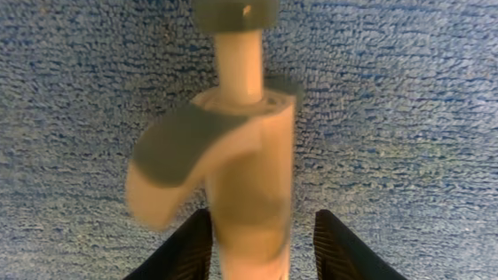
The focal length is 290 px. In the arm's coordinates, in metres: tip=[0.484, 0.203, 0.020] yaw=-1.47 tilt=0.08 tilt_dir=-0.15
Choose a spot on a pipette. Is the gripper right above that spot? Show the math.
Pipette: at (248, 181)
Where the gripper would land: (256, 227)
Error right in the image ≈ -0.002 m
Error up in the image ≈ 0.018 m
Image right, in the arm's axes = (cos(yaw), sin(yaw)) = (cos(-1.47), sin(-1.47)) = (0.101, -0.995)
Image up, in the arm's axes = (-sin(yaw), cos(yaw)) = (0.995, 0.101)
Move = error right × image right + error up × image up = -0.002 × (0.101, -0.995) + 0.018 × (0.995, 0.101) = (0.018, 0.004) m
Goal = tip + move = (0.484, 0.203) + (0.018, 0.004) = (0.502, 0.207) m
Distance to move = √(0.018² + 0.004²) = 0.018 m
Lined up (within 0.02 m)? 0.018 < 0.02, so yes
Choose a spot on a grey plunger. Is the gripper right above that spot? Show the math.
Grey plunger: at (236, 9)
Where the gripper would land: (256, 227)
Error right in the image ≈ -0.005 m
Error up in the image ≈ 0.069 m
Image right, in the arm's axes = (cos(yaw), sin(yaw)) = (cos(-1.47), sin(-1.47)) = (0.101, -0.995)
Image up, in the arm's axes = (-sin(yaw), cos(yaw)) = (0.995, 0.101)
Move = error right × image right + error up × image up = -0.005 × (0.101, -0.995) + 0.069 × (0.995, 0.101) = (0.068, 0.012) m
Goal = tip + move = (0.484, 0.203) + (0.068, 0.012) = (0.552, 0.215) m
Distance to move = √(0.068² + 0.012²) = 0.069 m
Lined up (within 0.02 m)? 0.069 ≥ 0.02, so no
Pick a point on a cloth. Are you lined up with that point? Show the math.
Cloth: at (439, 93)
Where the gripper would land: (256, 227)
Error right in the image ≈ 0.064 m
Error up in the image ≈ 0.040 m
Image right, in the arm's axes = (cos(yaw), sin(yaw)) = (cos(-1.47), sin(-1.47)) = (0.101, -0.995)
Image up, in the arm's axes = (-sin(yaw), cos(yaw)) = (0.995, 0.101)
Move = error right × image right + error up × image up = 0.064 × (0.101, -0.995) + 0.040 × (0.995, 0.101) = (0.046, -0.060) m
Goal = tip + move = (0.484, 0.203) + (0.046, -0.060) = (0.530, 0.143) m
Distance to move = √(0.046² + (-0.060)²) = 0.076 m
Lined up (within 0.02 m)? 0.076 ≥ 0.02, so no
